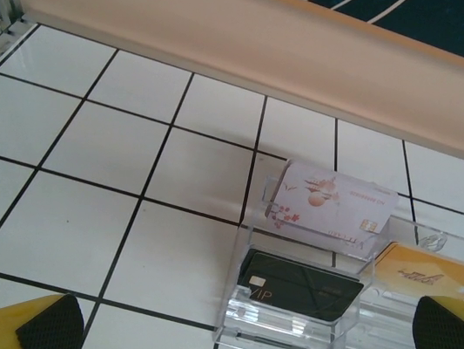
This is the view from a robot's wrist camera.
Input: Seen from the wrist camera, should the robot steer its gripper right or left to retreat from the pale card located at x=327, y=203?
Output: left
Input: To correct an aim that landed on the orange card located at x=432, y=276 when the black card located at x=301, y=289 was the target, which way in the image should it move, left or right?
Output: left
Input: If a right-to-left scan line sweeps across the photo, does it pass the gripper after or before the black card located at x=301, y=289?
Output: after
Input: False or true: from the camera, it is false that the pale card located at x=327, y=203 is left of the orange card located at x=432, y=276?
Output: false
